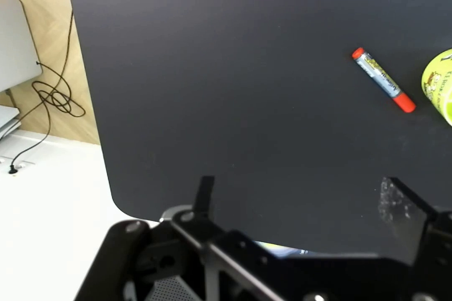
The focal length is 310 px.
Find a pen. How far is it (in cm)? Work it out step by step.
Position in the image: (362, 57)
Edges: (355, 50), (413, 110)
Apparent size = √((413 - 355)² + (110 - 50)²) = 83 px
Physical size ≈ 13.1 cm
Distance from the camera = focal length × physical size / apparent size = 310 × 13.1 / 83 = 48.9 cm
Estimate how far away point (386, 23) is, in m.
0.435
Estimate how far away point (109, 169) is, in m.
0.682
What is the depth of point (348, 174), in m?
0.574
